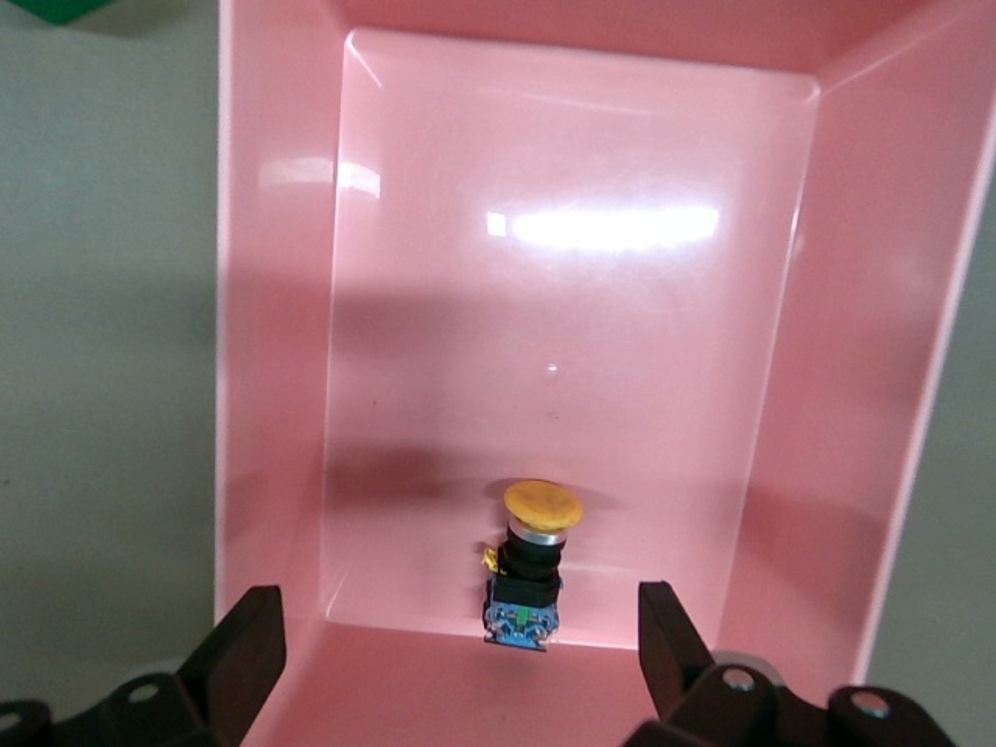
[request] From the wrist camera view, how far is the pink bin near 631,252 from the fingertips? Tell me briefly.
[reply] Estimated at 18.5 cm.
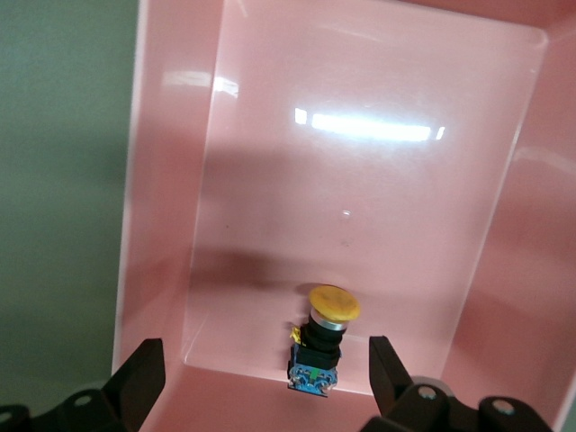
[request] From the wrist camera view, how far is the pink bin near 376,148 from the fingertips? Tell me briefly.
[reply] Estimated at 15.6 cm.
